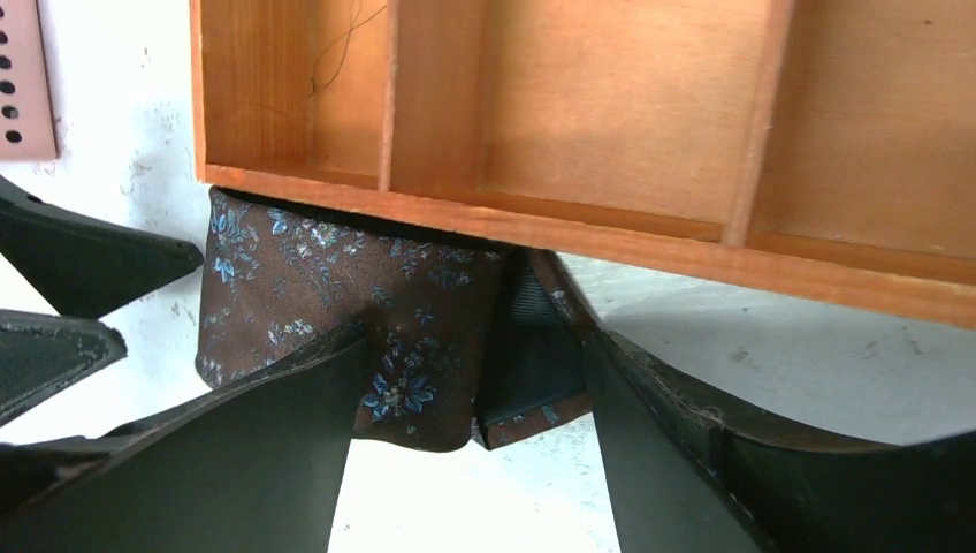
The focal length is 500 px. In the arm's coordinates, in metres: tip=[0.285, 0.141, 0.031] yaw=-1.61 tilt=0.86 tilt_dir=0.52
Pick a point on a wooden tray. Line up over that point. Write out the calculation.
Wooden tray: at (726, 141)
Going straight down, the gripper lands at: (474, 337)
Error right in the picture ≈ 0.062 m
Error up in the picture ≈ 0.056 m
Picture right, in the arm's axes = (cos(yaw), sin(yaw)) = (cos(-1.61), sin(-1.61)) = (-0.039, -0.999)
Picture up, in the arm's axes = (-sin(yaw), cos(yaw)) = (0.999, -0.039)
Move = error right × picture right + error up × picture up = 0.062 × (-0.039, -0.999) + 0.056 × (0.999, -0.039) = (0.054, -0.064) m
Target = tip + move = (0.285, 0.141) + (0.054, -0.064) = (0.339, 0.077) m
Length of the move = √(0.054² + (-0.064)²) = 0.084 m
Lined up before the move (within 0.02 m)? 0.084 ≥ 0.02, so no
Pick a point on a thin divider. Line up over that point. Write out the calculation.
Thin divider: at (767, 58)
Going straight down, the gripper lands at: (474, 337)
Error right in the picture ≈ 0.071 m
Error up in the picture ≈ 0.066 m
Picture right, in the arm's axes = (cos(yaw), sin(yaw)) = (cos(-1.61), sin(-1.61)) = (-0.039, -0.999)
Picture up, in the arm's axes = (-sin(yaw), cos(yaw)) = (0.999, -0.039)
Move = error right × picture right + error up × picture up = 0.071 × (-0.039, -0.999) + 0.066 × (0.999, -0.039) = (0.063, -0.074) m
Target = tip + move = (0.285, 0.141) + (0.063, -0.074) = (0.348, 0.067) m
Length of the move = √(0.063² + (-0.074)²) = 0.097 m
Lined up before the move (within 0.02 m)? 0.097 ≥ 0.02, so no
